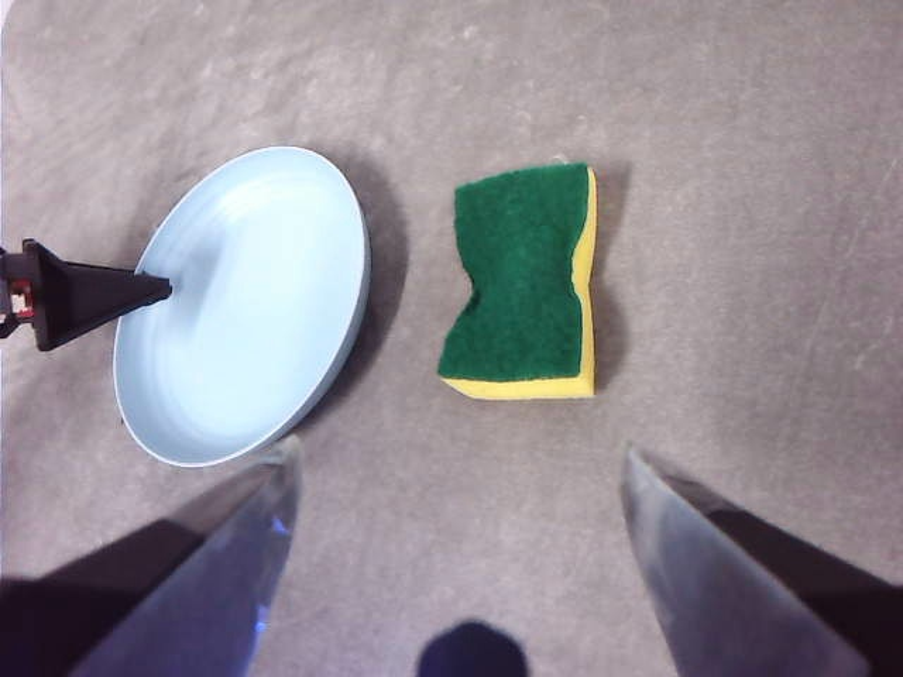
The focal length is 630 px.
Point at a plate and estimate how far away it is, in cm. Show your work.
Pixel: (220, 366)
Endpoints: (192, 464), (297, 148)
Size in the image = sqrt((297 - 192)**2 + (464 - 148)**2) = 333 px
Physical size ~ 19.6 cm
Distance from the camera = focal length * physical size / size in the image = 630 * 19.6 / 333 = 37.1 cm
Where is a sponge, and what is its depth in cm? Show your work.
Pixel: (518, 344)
Endpoints: (516, 399), (519, 171)
Size in the image = sqrt((519 - 516)**2 + (399 - 171)**2) = 228 px
Physical size ~ 10.3 cm
Distance from the camera = focal length * physical size / size in the image = 630 * 10.3 / 228 = 28.5 cm
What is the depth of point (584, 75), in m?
0.333
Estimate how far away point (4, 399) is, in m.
0.518
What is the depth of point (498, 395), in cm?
28.2
